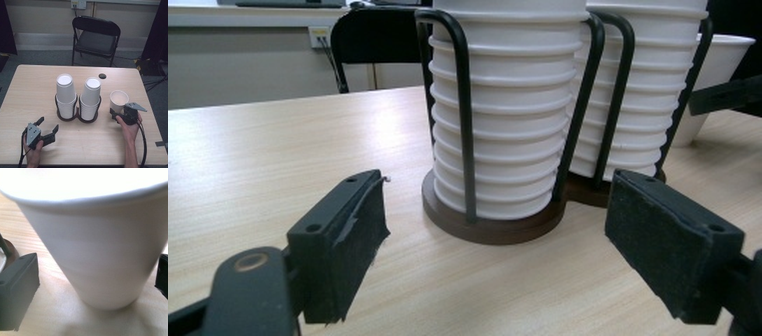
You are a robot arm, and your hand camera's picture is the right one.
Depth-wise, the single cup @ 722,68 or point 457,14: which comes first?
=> point 457,14
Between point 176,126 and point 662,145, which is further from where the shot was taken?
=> point 176,126
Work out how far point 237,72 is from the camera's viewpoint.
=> 125.3 cm
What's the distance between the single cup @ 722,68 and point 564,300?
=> 29.1 cm
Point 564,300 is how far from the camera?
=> 15.7 cm
